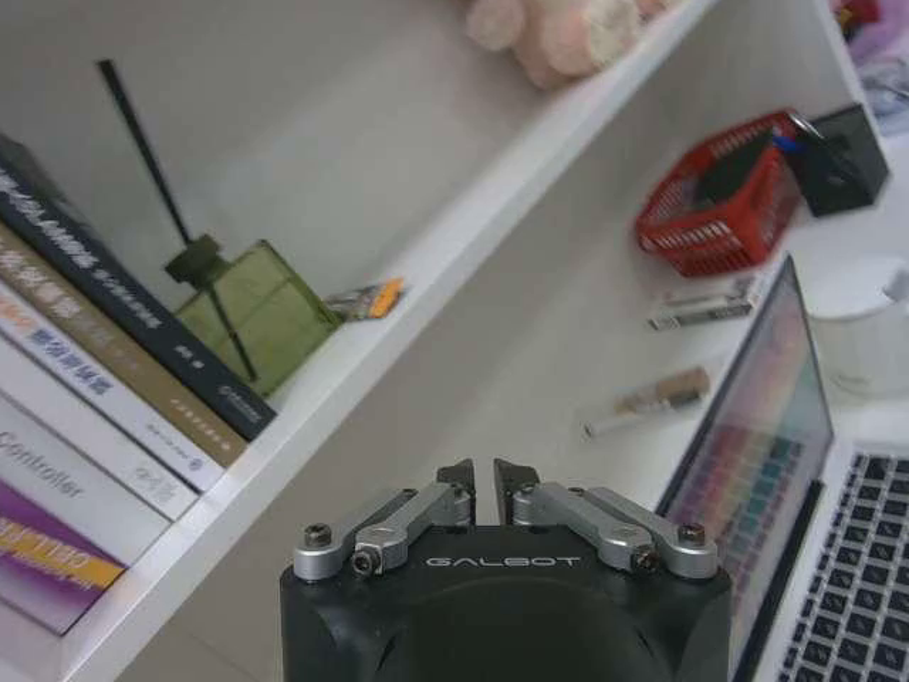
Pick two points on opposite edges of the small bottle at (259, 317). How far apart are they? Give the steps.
Physical size: about 11.5 cm
Edges: (188, 246), (303, 360)
Size in pixels = sqrt((303 - 188)^2 + (360 - 246)^2) = 162 px
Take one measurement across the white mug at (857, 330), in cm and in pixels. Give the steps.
Physical size: about 11.6 cm
Edges: (857, 262), (857, 392)
Size in pixels = 392 - 262 = 130 px
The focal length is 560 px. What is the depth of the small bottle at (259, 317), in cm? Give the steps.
Depth = focal length * physical size / size in pixels = 560 * 11.5 / 162 = 39.8 cm
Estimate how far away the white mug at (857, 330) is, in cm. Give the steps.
Depth = focal length * physical size / size in pixels = 560 * 11.6 / 130 = 50.0 cm
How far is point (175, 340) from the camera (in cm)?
32.7
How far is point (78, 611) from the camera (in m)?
0.30
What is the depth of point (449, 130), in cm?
66.8
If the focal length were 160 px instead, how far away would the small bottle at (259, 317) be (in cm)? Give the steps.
Depth = focal length * physical size / size in pixels = 160 * 11.5 / 162 = 11.4 cm
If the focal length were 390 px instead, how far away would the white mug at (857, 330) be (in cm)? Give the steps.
Depth = focal length * physical size / size in pixels = 390 * 11.6 / 130 = 34.8 cm
